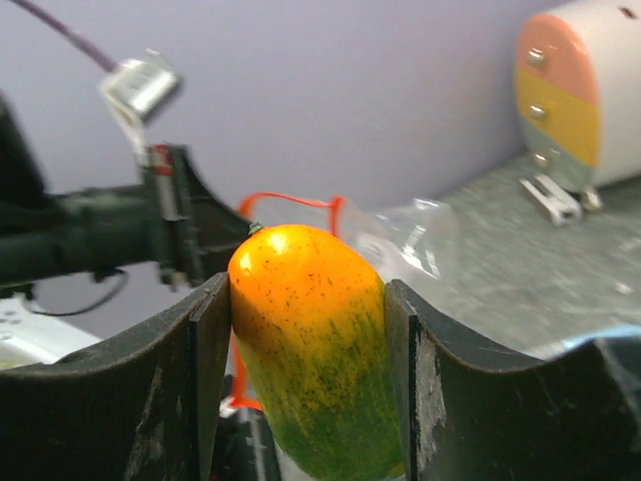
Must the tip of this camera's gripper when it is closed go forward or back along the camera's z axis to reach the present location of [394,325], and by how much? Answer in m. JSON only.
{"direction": "back", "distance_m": 0.024}

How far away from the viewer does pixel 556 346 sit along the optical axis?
1.366 feet

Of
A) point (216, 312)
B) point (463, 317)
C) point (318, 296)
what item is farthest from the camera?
point (463, 317)

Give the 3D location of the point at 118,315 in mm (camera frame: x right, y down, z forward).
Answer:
(-369, 136, 689)

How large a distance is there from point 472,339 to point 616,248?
51.5cm

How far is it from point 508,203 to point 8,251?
2.046ft

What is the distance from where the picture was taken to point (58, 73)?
50.0 centimetres

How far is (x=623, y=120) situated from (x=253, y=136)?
47.4cm

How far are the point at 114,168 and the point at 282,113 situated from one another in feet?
0.853

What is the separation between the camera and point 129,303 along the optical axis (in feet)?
2.246

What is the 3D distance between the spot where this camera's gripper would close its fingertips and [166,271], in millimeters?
149

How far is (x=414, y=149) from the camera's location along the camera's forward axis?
687 mm

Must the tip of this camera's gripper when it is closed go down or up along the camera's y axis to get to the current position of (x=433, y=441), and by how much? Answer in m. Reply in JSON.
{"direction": "down", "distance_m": 0.027}

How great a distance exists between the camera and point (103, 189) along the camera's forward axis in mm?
268

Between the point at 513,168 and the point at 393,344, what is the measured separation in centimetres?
66.3

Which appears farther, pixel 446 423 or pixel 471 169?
pixel 471 169

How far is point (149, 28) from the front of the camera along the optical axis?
1.646ft

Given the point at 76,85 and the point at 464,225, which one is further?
the point at 464,225

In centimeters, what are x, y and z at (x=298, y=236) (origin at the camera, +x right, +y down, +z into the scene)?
(-1.0, 0.0, 13.7)

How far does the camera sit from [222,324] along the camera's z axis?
110mm

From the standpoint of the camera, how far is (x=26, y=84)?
49.6 centimetres

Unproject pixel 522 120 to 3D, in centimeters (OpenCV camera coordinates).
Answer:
(31.0, -18.6, 62.3)

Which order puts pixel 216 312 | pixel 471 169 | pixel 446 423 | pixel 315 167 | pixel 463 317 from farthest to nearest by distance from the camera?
pixel 471 169, pixel 315 167, pixel 463 317, pixel 216 312, pixel 446 423

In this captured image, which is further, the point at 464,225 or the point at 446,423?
the point at 464,225

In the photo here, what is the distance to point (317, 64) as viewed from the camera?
58.0 centimetres

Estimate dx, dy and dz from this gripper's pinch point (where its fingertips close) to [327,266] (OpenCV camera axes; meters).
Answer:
(0.003, -0.007, -0.016)

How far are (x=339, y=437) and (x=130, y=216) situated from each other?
0.668 ft
